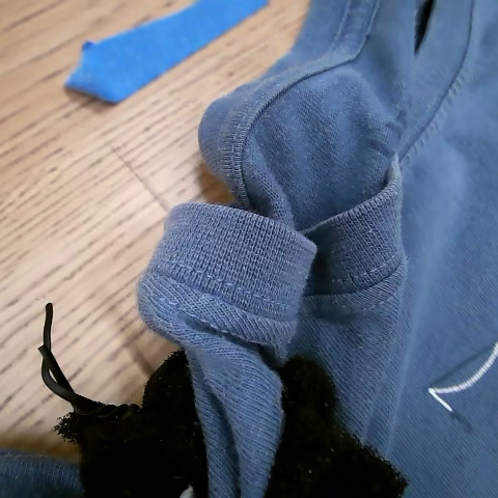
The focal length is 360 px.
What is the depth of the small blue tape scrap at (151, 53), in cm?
10.9
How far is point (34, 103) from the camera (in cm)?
9.8
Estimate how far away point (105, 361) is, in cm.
8.6
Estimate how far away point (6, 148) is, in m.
0.094
